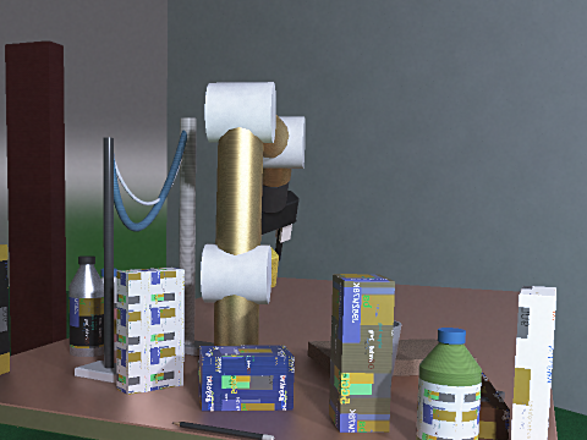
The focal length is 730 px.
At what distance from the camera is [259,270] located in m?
1.050

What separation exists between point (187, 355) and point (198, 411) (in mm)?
335

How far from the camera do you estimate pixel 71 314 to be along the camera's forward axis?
1.234m

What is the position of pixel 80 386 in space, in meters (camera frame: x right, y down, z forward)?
(-0.315, 0.247, 1.038)

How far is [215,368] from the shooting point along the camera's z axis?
94.3 centimetres

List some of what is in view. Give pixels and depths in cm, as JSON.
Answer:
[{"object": "bottle", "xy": [449, 399], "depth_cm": 80.4}, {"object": "box", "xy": [246, 378], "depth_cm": 95.2}]

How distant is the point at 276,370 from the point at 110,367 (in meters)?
0.296

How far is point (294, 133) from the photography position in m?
1.232

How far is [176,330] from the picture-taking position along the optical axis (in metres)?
1.054

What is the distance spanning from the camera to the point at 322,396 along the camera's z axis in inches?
40.86

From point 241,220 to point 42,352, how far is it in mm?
477

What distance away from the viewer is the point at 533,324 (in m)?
0.822

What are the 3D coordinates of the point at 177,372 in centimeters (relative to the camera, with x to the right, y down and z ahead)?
(-17.1, 22.6, 105.8)

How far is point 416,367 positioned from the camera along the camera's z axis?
1180mm

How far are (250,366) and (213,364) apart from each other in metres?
0.049
